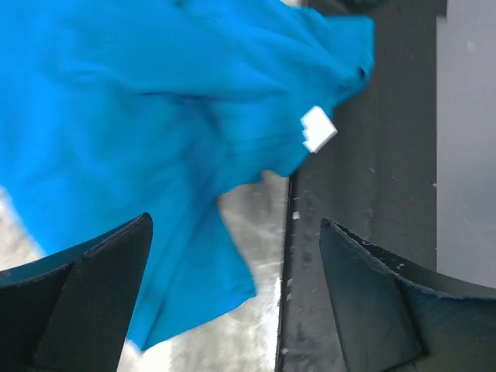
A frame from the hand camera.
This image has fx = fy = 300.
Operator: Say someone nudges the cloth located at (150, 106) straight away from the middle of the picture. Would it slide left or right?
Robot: Left
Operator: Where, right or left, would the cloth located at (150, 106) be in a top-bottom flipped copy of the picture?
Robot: Left
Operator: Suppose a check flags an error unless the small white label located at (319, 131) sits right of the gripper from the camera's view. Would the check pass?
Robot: Yes
